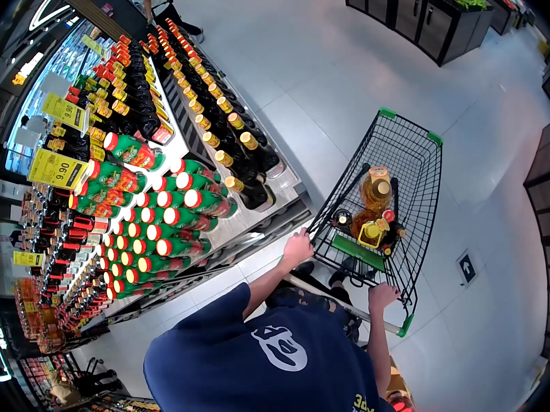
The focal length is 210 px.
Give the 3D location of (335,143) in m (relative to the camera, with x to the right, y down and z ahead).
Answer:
(0.491, -0.508, 1.627)

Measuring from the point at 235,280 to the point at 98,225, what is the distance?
111.5 cm

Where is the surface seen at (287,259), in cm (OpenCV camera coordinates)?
(3.8, 16.0, 61.9)

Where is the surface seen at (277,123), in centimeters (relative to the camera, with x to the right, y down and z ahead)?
(2.7, -73.4, 178.1)

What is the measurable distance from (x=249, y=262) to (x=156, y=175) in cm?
115.2

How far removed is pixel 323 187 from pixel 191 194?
123.9 cm

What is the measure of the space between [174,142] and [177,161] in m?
0.090

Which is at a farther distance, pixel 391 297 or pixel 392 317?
pixel 392 317

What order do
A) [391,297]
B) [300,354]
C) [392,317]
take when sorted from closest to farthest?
[300,354], [391,297], [392,317]

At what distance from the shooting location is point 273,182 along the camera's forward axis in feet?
2.579

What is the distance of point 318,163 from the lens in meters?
1.654

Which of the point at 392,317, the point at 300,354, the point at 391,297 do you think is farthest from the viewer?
the point at 392,317

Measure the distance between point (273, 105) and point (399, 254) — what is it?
5.304 ft

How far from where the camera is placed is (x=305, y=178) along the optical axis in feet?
5.785

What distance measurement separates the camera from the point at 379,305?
1.773 feet

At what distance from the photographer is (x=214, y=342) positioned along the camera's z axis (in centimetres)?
19.5

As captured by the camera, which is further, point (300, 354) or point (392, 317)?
point (392, 317)

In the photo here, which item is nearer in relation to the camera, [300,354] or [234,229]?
[300,354]

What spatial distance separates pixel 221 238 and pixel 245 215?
0.449ft

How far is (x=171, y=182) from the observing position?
685mm

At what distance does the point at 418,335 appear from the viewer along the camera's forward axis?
50.94 inches

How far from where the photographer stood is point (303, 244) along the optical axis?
661mm

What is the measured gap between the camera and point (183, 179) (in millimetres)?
615
